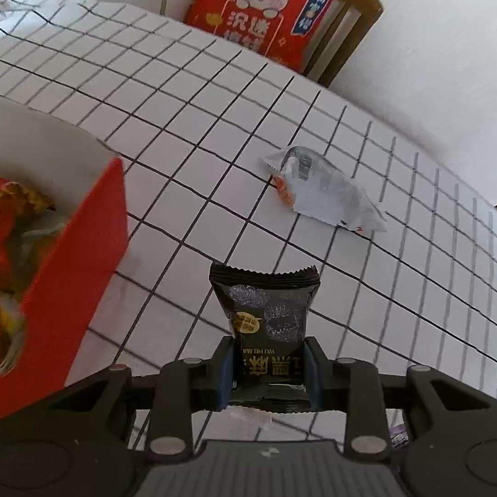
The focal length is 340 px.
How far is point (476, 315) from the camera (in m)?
0.352
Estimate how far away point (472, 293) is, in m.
0.362
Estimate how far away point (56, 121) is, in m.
0.150
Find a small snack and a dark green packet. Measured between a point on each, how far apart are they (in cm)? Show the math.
Small snack: at (311, 186), depth: about 30.5 cm
Dark green packet: at (276, 332), depth: about 13.5 cm
Gap in the image plane: about 10.4 cm
Depth gap = 30.5 - 13.5 = 17.0 cm
Straight-line distance = sqrt(gap in the image plane^2 + depth gap^2) = sqrt(10.4^2 + 17.0^2) = 19.9 cm
